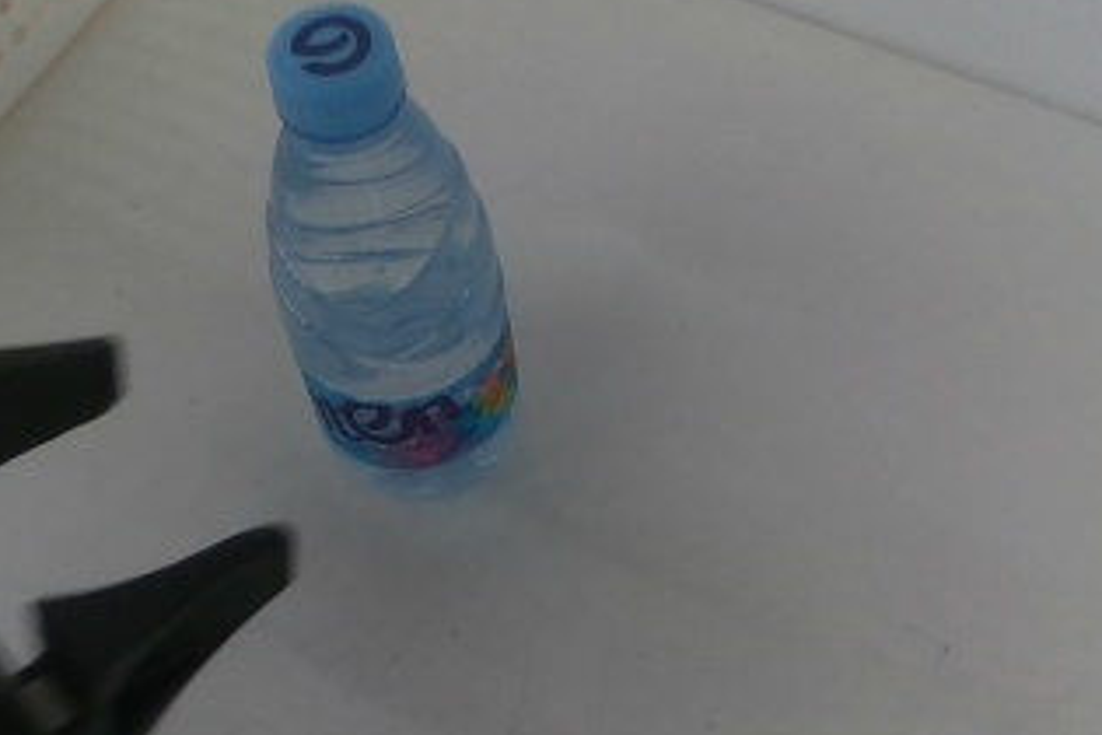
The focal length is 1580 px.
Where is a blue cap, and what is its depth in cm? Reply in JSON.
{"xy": [330, 57], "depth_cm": 38.2}
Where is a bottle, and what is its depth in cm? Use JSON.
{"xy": [376, 222], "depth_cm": 41.2}
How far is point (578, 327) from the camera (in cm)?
54.1
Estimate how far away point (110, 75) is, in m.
0.617
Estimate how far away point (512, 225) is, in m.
0.566
